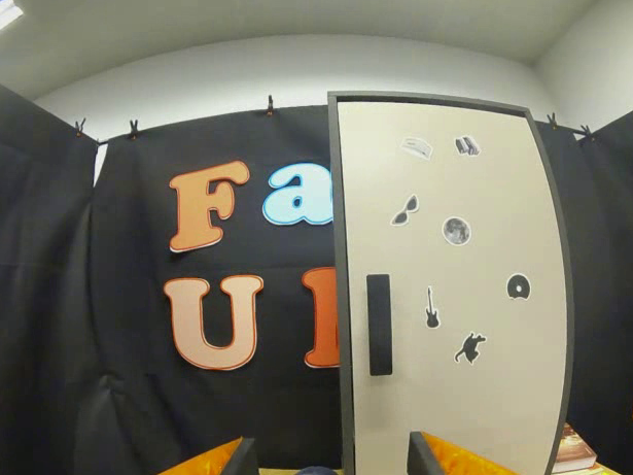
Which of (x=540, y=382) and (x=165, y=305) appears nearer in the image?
(x=540, y=382)

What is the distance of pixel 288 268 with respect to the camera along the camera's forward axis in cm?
93.2

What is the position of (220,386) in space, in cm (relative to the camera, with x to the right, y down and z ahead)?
(-28.7, 48.4, 84.1)

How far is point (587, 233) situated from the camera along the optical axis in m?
0.84

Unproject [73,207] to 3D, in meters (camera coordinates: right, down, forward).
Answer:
(-0.817, -0.157, 0.898)

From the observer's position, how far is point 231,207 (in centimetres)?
102.4

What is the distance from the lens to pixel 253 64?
1.27 meters

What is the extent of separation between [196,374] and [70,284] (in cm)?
51.7

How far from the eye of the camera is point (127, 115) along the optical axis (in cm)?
117.5

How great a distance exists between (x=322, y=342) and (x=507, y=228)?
60.7 centimetres

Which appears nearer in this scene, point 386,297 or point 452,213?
point 386,297

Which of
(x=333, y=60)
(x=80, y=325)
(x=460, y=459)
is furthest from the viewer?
(x=333, y=60)

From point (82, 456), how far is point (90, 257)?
73.0 centimetres

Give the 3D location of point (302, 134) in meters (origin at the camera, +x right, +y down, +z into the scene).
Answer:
(-0.052, -0.416, 1.115)

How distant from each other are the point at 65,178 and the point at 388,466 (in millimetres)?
1264

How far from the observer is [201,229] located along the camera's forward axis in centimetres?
99.8

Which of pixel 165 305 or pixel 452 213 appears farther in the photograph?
pixel 165 305

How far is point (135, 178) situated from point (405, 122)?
3.189 ft

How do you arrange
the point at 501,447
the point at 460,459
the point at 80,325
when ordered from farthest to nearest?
1. the point at 80,325
2. the point at 501,447
3. the point at 460,459

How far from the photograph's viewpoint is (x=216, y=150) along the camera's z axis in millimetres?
1100

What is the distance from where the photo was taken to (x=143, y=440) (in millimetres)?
769

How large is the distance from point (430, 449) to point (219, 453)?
9.5 cm

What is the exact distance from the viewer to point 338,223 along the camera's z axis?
1.533ft
